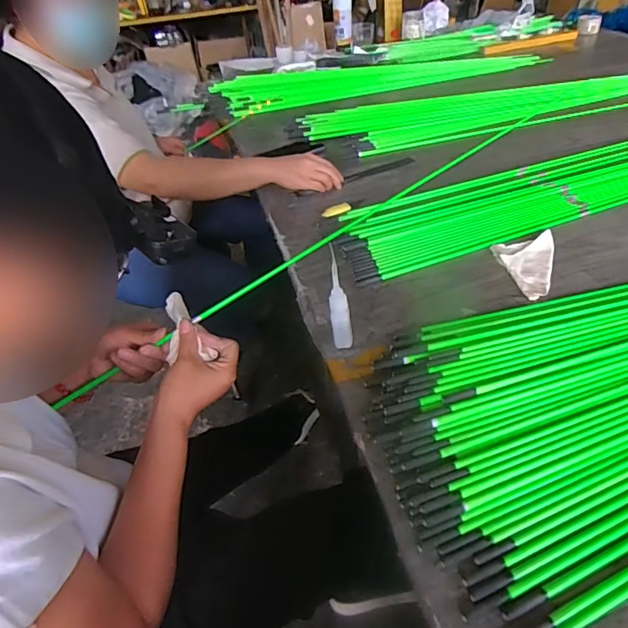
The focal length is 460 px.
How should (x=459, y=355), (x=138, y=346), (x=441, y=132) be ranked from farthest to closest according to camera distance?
1. (x=441, y=132)
2. (x=138, y=346)
3. (x=459, y=355)

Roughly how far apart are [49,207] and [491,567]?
0.457 metres

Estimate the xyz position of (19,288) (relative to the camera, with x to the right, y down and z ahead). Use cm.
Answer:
(-23.5, -1.9, 39.9)

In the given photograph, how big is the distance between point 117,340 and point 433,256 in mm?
462

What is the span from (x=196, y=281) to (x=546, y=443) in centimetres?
108.3

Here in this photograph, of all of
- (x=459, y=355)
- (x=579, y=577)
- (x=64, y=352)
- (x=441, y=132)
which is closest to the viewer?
(x=579, y=577)

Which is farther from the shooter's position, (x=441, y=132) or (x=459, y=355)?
(x=441, y=132)

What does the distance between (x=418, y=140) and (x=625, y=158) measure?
431 mm

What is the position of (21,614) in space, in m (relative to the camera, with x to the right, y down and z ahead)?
(-0.190, 0.199, 0.313)

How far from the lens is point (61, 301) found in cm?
43.6

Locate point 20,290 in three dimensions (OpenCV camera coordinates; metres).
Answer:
(-0.235, -0.017, 0.401)

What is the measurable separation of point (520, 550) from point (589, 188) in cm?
69.0

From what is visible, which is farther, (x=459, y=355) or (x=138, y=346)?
(x=138, y=346)

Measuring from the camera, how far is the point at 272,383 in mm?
1653

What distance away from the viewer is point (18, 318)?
40.7cm

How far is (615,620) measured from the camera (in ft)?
1.045

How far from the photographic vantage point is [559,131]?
1.049 metres

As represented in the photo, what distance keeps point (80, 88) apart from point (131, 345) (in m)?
0.664

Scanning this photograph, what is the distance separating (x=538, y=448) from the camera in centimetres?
42.6

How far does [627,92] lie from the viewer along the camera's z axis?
44.11 inches

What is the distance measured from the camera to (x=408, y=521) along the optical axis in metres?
0.398

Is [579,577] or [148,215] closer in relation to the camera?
[579,577]

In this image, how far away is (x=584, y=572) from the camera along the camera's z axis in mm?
341
